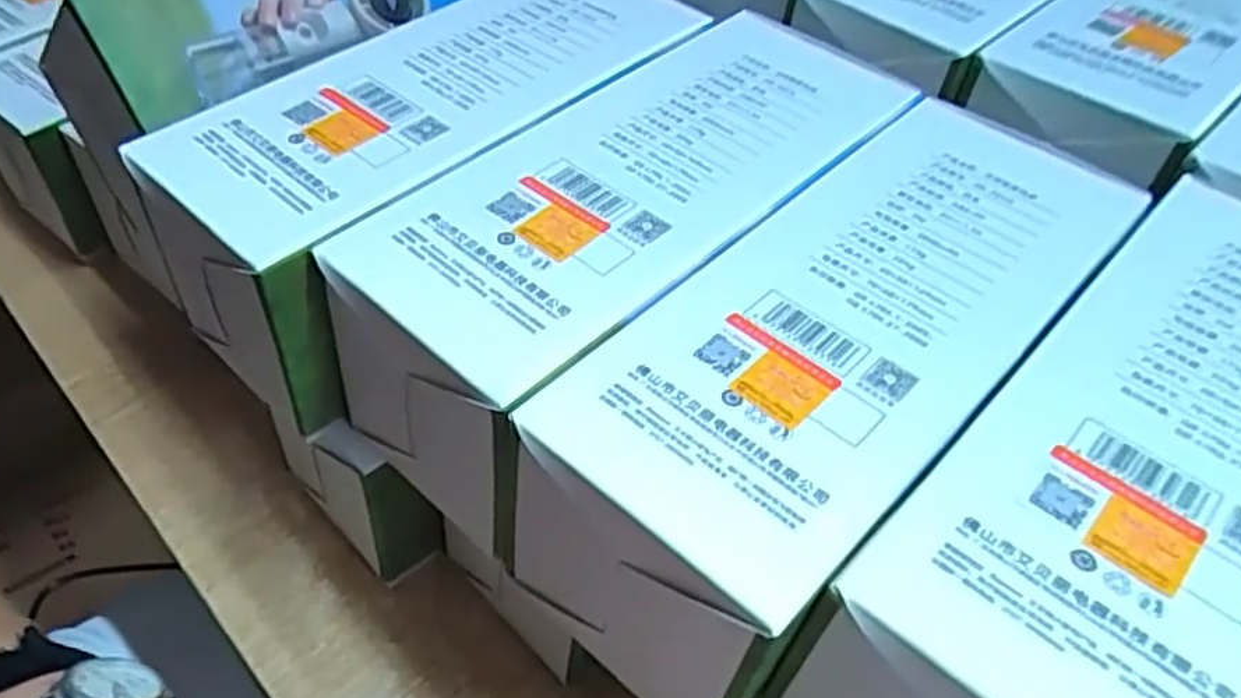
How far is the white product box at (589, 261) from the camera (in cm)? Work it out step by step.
Edges: (788, 27), (390, 464)
Physical size ≈ 17.8 cm
Size in pixels = √((788 − 390)² + (464 − 27)²) = 591 px
Focal length ≈ 880 px
Distance = focal length × physical size ÷ size in pixels = 880 × 17.8 ÷ 591 = 26.5 cm
